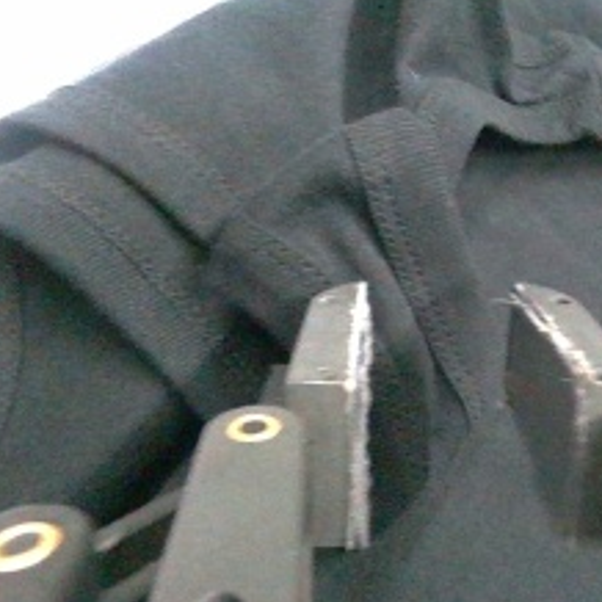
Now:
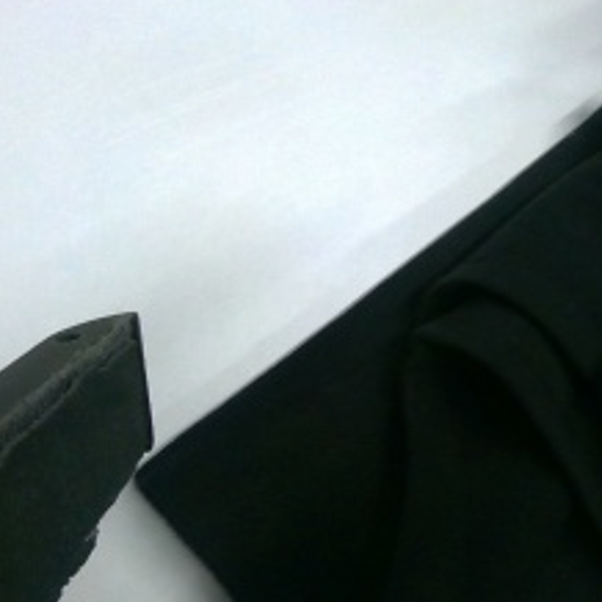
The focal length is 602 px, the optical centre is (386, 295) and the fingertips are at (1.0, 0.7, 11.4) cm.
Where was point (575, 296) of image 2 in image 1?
[190, 133]
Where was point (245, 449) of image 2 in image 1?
out of view
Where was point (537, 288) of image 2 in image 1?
[125, 124]
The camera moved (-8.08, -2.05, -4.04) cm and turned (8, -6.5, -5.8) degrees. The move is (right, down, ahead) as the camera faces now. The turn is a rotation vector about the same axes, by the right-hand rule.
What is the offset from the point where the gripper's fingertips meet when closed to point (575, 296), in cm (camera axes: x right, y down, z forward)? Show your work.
In image 1: (190, 133)
Lens distortion: small
With the camera's turn undone = (190, 133) rotated by (-8, 6.5, 5.8) degrees = (280, 209)
Parallax in x = 280 − 575 = -295 px
Pixels from centre = 280 − 386 = -106 px
Depth = (focal length × move right − pixels from centre × move ahead) ÷ parallax = (602 × (-8.08) − (-106) × (-4.04)) ÷ (-295) = (-4864.16 − 428.24) ÷ (-295) = -5292.4 ÷ (-295) = 17.9 cm
Right of the camera = (x − centre x) × depth ÷ focal length = (575 − 386) × 17.9 ÷ 602 = 5.6 cm
Down from the camera = (y − centre y) × depth ÷ focal length = (296 − 295) × 17.9 ÷ 602 = 0.0 cm
From the fingertips = (right, down, depth) − fingertips = (5.6, 0.0, 17.9) − (1.0, 0.7, 11.4) = (4.6, -0.7, 6.5) cm
Between the fingers? no
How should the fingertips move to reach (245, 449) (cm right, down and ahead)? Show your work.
In image 1: out of view, so can't triangulate
Depth ≈ 15.3 cm
Right of the camera = (x − centre x) × depth ÷ focal length = (245 − 386) × 15.3 ÷ 602 = -3.6 cm
Down from the camera = (y − centre y) × depth ÷ focal length = (449 − 295) × 15.3 ÷ 602 = 3.9 cm
From the fingertips = (right, down, depth) − fingertips = (-3.6, 3.9, 15.3) − (1.0, 0.7, 11.4) = (-4.6, 3.2, 3.9) cm
Between the fingers? no
